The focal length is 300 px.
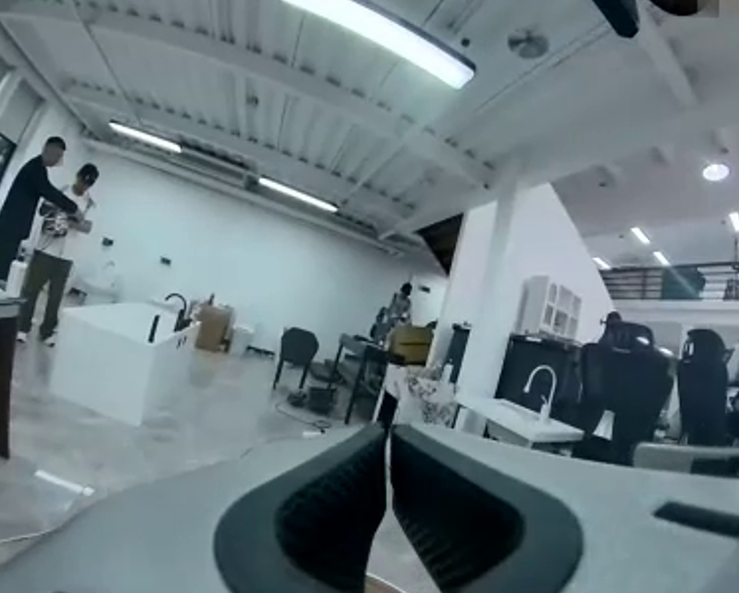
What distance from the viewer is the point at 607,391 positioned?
4.567ft

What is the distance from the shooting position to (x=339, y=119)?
258.1cm

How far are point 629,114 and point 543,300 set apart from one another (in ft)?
7.04

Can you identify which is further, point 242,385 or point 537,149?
point 242,385

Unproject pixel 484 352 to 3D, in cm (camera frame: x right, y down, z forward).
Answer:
(84.9, 41.8, 211.5)

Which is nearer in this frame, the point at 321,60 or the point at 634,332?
the point at 634,332

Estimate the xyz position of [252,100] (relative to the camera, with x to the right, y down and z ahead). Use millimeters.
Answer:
(-1176, -1935, 2523)

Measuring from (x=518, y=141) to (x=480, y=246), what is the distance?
4.083 ft

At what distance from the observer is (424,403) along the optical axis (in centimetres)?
209.8

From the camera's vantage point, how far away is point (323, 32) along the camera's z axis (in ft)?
5.27

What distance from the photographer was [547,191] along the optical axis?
3.41 m

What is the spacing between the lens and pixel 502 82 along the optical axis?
1630 mm

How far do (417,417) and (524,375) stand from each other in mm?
836

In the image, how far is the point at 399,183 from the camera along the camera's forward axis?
351.6 centimetres

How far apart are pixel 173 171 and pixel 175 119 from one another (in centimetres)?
109.0

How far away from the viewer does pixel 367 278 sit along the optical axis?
517.2 centimetres

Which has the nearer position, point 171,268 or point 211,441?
point 211,441

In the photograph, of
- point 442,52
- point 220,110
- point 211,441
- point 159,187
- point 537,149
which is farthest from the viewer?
point 159,187

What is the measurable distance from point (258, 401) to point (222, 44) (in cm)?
317.1

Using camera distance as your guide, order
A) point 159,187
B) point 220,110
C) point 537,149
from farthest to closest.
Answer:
1. point 159,187
2. point 220,110
3. point 537,149

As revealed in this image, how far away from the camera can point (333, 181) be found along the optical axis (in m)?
3.75

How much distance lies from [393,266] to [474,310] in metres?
2.42

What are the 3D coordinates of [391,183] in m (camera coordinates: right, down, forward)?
(0.269, -1.418, 3.575)
